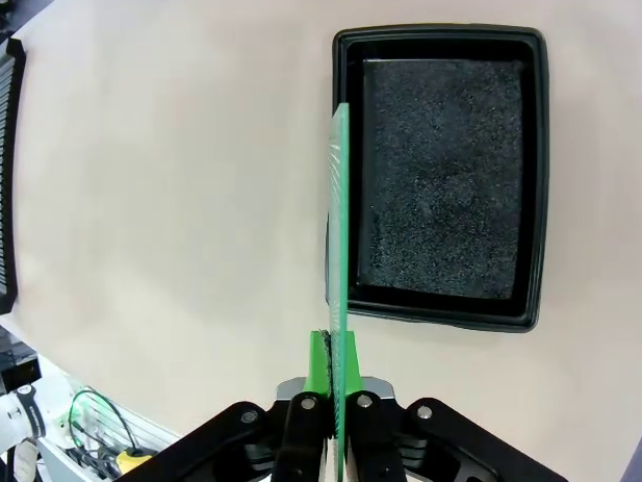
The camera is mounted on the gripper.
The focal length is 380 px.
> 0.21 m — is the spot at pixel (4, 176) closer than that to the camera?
No
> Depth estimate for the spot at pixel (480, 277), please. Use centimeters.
22.7 cm
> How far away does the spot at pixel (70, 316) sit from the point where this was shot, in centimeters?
43.3 cm
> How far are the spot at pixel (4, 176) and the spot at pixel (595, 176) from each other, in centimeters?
76.7 cm
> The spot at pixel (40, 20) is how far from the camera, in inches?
17.1 in
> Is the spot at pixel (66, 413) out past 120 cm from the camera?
No
